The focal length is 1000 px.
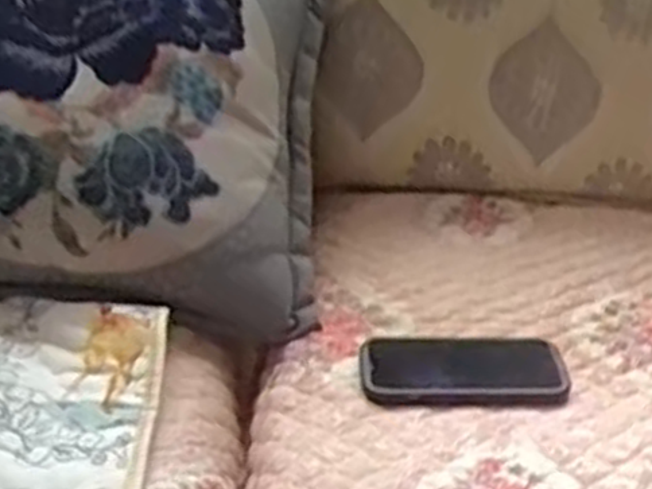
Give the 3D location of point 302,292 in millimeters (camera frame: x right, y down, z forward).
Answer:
(-20, 42, 855)

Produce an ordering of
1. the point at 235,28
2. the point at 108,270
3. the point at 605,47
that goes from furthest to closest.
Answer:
the point at 605,47, the point at 235,28, the point at 108,270

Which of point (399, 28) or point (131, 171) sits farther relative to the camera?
point (399, 28)

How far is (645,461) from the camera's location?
66.4cm

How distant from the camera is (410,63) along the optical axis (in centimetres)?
102.9

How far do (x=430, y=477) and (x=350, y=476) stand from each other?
5.3 cm

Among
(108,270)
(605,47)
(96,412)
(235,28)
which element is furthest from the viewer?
(605,47)

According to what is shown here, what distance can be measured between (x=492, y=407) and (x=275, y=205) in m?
0.266

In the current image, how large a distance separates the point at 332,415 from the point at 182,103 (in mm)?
293

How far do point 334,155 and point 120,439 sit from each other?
0.436 meters

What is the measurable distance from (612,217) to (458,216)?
0.520ft

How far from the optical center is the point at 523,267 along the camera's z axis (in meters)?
0.911

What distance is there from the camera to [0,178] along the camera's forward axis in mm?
823

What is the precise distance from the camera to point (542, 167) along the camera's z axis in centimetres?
101.4

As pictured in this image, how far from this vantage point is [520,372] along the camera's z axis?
0.739 meters

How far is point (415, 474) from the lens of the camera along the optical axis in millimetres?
653

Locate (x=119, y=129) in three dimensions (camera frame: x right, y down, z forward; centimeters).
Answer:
(-16.8, -9.2, 83.5)

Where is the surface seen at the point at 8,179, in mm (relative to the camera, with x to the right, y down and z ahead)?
(-253, -50, 818)

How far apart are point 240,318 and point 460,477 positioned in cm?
26.7

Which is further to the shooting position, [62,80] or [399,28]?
[399,28]

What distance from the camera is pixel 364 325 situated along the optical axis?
32.21 inches

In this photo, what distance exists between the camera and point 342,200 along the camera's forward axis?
1.045 meters

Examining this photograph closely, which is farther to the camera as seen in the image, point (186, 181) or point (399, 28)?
point (399, 28)
